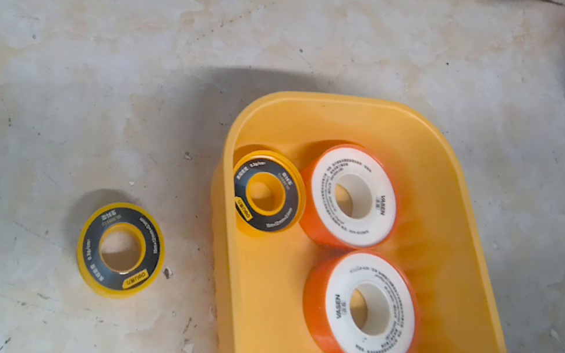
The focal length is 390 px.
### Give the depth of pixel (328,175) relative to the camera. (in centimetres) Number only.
29

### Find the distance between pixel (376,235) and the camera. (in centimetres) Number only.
29

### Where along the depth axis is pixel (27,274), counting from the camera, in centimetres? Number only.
21

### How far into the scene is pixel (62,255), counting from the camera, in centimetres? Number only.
22

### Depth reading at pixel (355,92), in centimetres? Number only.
36

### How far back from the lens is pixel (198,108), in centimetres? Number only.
29

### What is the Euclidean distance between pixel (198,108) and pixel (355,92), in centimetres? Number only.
14

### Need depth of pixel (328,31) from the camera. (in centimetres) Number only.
37

